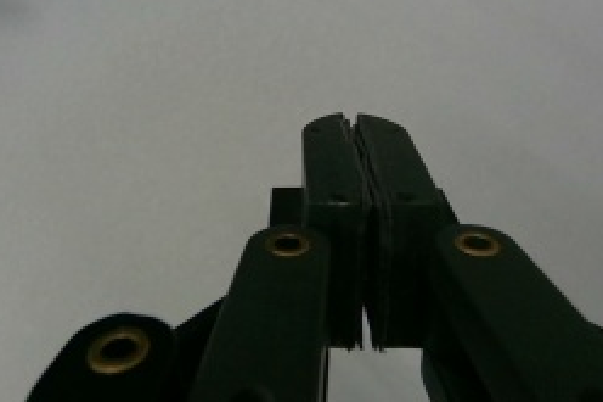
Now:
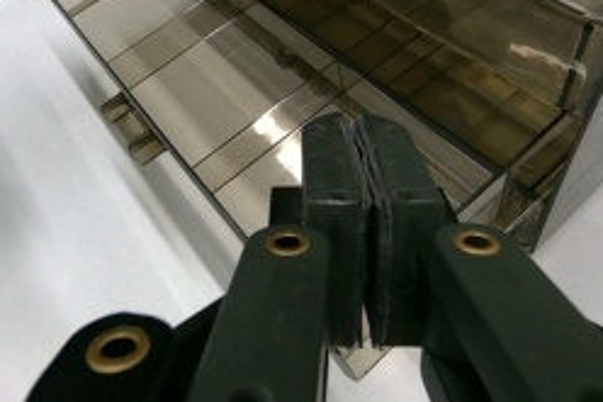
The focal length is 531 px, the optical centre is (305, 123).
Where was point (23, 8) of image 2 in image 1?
out of view
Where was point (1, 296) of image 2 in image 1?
out of view
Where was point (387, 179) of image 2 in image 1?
on the gripper
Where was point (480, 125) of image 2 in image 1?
out of view
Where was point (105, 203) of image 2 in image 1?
out of view
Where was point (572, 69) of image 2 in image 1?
out of view
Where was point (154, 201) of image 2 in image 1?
out of view
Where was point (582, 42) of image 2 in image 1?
out of view
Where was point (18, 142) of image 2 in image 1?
out of view
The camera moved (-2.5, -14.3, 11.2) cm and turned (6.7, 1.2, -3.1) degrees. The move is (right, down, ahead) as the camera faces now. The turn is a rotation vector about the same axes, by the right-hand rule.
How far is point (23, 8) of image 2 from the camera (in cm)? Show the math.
Match in image 1: out of view, so can't triangulate
Depth ≈ 34.5 cm
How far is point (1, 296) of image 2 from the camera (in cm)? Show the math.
Match in image 1: out of view, so can't triangulate
Depth ≈ 20.9 cm
